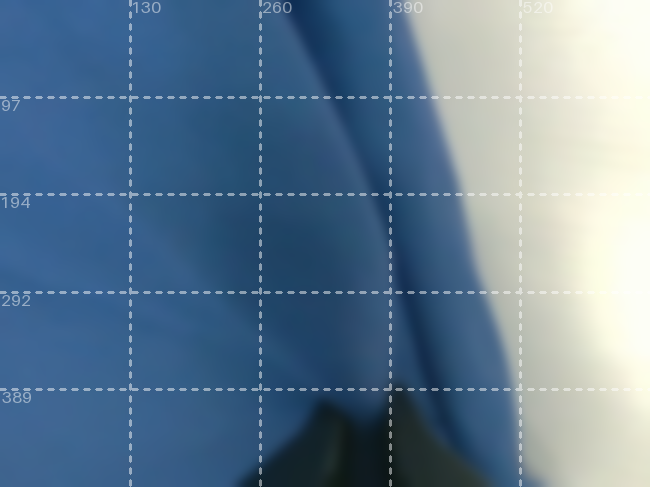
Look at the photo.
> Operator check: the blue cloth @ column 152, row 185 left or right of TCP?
left
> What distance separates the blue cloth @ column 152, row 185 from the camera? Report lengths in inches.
5
